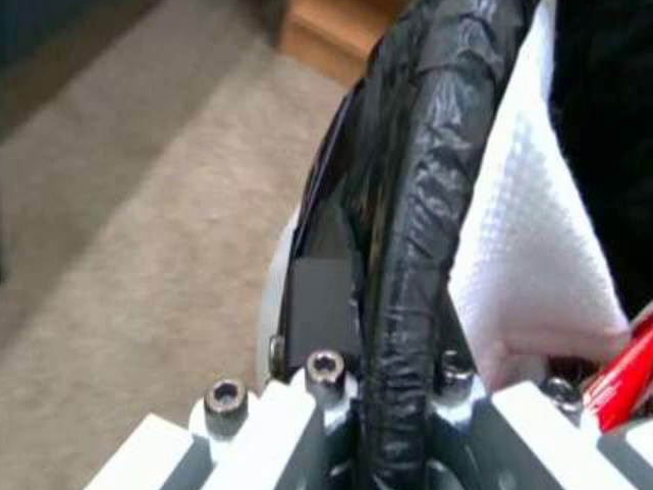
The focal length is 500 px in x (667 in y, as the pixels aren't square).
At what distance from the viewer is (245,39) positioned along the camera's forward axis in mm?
917

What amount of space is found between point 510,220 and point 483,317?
0.027 meters

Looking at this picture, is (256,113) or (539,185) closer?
(539,185)

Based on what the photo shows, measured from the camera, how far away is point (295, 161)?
0.761 meters

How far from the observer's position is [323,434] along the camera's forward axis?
3.33 inches

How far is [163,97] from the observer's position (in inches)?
29.16

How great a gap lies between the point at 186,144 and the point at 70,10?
0.878ft

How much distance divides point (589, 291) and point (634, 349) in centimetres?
3.2

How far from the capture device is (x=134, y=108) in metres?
0.704

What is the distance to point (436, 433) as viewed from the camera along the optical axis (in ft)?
0.290

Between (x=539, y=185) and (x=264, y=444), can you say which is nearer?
(x=264, y=444)

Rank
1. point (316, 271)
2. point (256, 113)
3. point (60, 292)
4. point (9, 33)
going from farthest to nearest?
1. point (256, 113)
2. point (60, 292)
3. point (9, 33)
4. point (316, 271)

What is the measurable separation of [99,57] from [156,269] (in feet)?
1.098

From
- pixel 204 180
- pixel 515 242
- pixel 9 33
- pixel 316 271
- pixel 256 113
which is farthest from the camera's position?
pixel 256 113

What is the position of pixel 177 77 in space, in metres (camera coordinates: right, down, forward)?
(-0.236, -0.199, 0.779)

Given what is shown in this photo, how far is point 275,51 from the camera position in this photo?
93.0 cm

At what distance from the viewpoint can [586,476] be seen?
0.068m

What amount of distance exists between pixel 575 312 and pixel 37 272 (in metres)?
0.520

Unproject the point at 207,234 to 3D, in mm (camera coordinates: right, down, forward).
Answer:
(-149, -10, 614)

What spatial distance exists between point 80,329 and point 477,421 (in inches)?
19.21

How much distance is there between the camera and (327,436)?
3.39 inches

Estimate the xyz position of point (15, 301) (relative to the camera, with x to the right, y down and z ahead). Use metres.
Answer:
(-0.309, 0.042, 0.479)

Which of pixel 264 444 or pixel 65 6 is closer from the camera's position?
pixel 264 444
